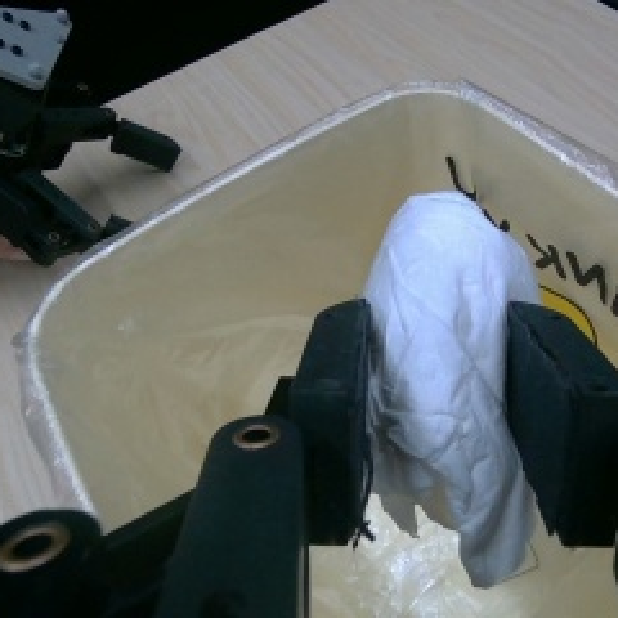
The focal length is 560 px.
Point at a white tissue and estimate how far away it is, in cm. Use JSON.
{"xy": [451, 269], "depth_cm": 10.0}
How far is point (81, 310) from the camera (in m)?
0.156
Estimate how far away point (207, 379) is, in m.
0.217
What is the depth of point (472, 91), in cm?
18.7
